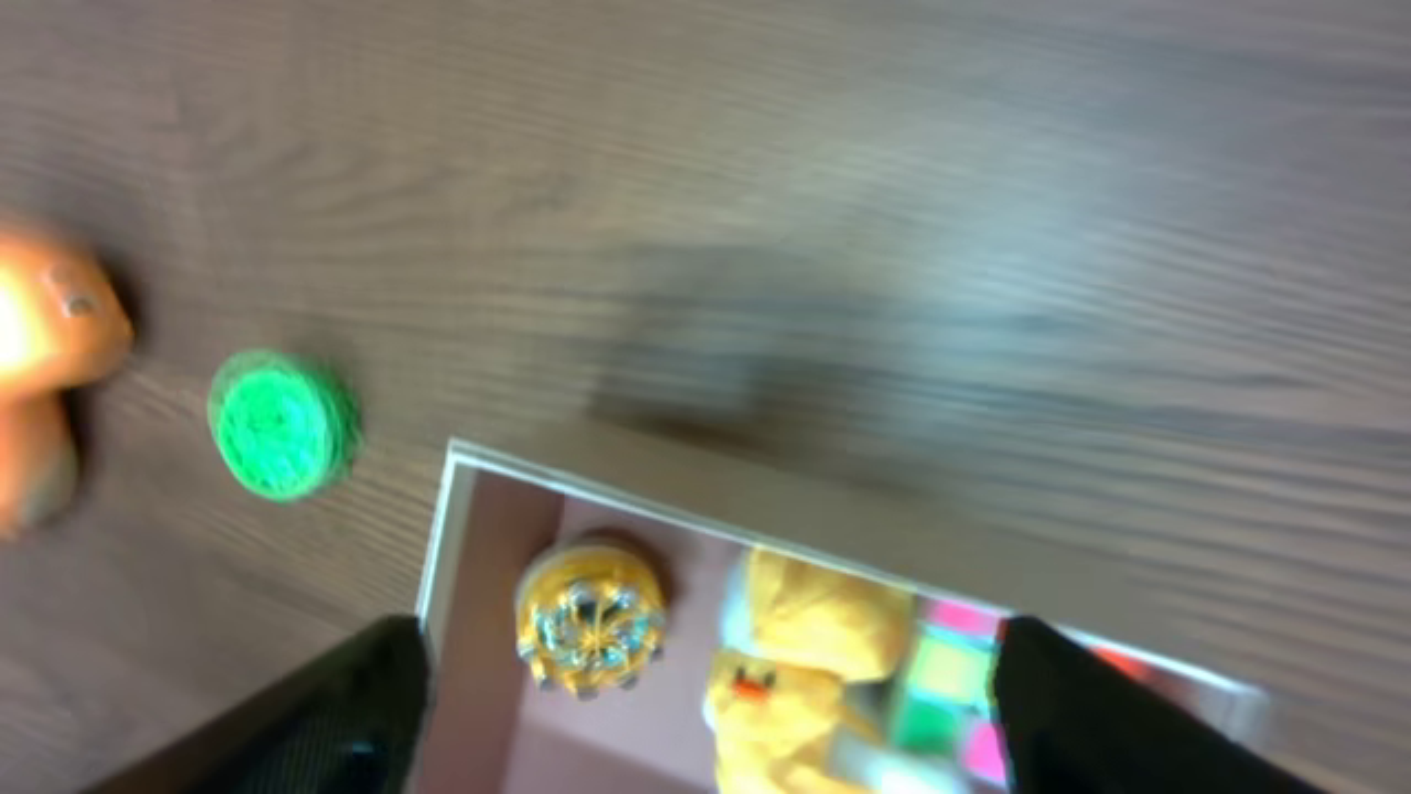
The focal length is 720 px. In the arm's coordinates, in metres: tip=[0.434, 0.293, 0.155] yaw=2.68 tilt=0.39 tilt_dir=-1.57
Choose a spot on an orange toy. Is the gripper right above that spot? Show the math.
Orange toy: at (67, 329)
Where the gripper would land: (786, 451)
Offset right in the image ≈ -0.279 m
Offset up in the image ≈ 0.044 m
Image right, in the arm's axes = (cos(yaw), sin(yaw)) = (cos(2.68), sin(2.68)) = (-0.895, 0.445)
Image up, in the arm's axes = (-sin(yaw), cos(yaw)) = (-0.445, -0.895)
Move = offset right × image right + offset up × image up = -0.279 × (-0.895, 0.445) + 0.044 × (-0.445, -0.895) = (0.230, -0.164) m
Goal = tip + move = (0.434, 0.293) + (0.230, -0.164) = (0.664, 0.129) m
Length of the move = √(0.230² + (-0.164)²) = 0.282 m
Lined up (within 0.02 m)? 0.282 ≥ 0.02, so no
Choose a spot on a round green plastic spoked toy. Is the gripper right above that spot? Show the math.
Round green plastic spoked toy: at (281, 409)
Where the gripper would land: (786, 451)
Offset right in the image ≈ -0.195 m
Offset up in the image ≈ 0.012 m
Image right, in the arm's axes = (cos(yaw), sin(yaw)) = (cos(2.68), sin(2.68)) = (-0.895, 0.445)
Image up, in the arm's axes = (-sin(yaw), cos(yaw)) = (-0.445, -0.895)
Move = offset right × image right + offset up × image up = -0.195 × (-0.895, 0.445) + 0.012 × (-0.445, -0.895) = (0.169, -0.098) m
Goal = tip + move = (0.434, 0.293) + (0.169, -0.098) = (0.603, 0.195) m
Length of the move = √(0.169² + (-0.098)²) = 0.195 m
Lined up (within 0.02 m)? 0.195 ≥ 0.02, so no
